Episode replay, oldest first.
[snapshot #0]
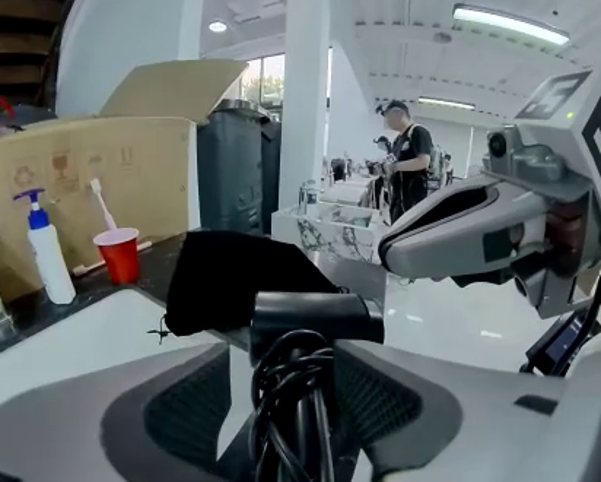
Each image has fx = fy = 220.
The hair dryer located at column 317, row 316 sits 17.9 centimetres from the camera.
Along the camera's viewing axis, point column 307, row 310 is 18.2 centimetres out.
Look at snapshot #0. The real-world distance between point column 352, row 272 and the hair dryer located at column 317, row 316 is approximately 24.4 centimetres.
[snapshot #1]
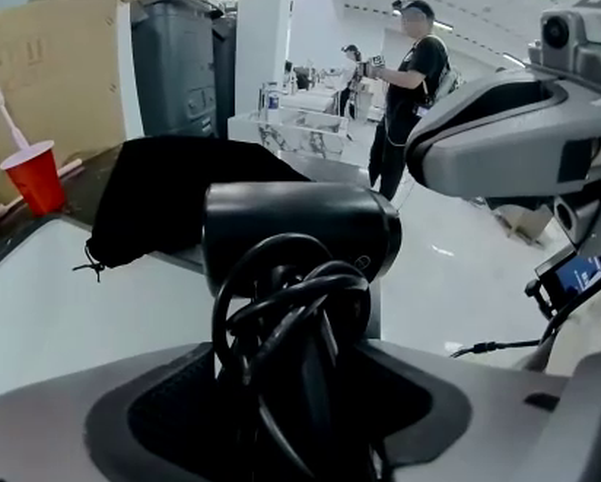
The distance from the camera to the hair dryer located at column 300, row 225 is 12.1 centimetres.
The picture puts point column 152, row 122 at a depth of 73.4 centimetres.
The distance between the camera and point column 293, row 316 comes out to 9.6 centimetres.
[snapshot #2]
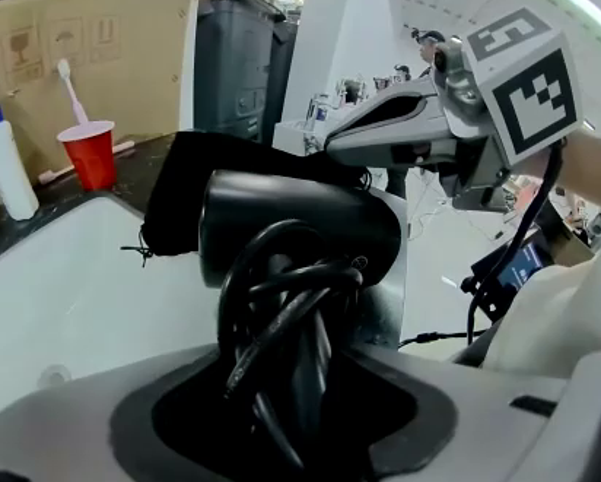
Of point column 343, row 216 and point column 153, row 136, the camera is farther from point column 153, row 136.
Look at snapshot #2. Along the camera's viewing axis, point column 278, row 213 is 11.8 centimetres out.
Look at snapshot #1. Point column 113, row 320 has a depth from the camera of 12.3 centimetres.
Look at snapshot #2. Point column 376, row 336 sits 16.5 centimetres from the camera.
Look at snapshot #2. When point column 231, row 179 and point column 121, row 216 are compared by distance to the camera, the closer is point column 231, row 179.
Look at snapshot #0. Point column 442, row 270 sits 12.1 centimetres from the camera.
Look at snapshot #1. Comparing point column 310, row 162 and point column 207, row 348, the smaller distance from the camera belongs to point column 207, row 348.
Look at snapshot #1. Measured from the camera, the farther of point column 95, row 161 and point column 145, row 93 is point column 145, row 93.
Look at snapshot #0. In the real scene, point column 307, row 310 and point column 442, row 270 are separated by 10.8 centimetres, point to point.
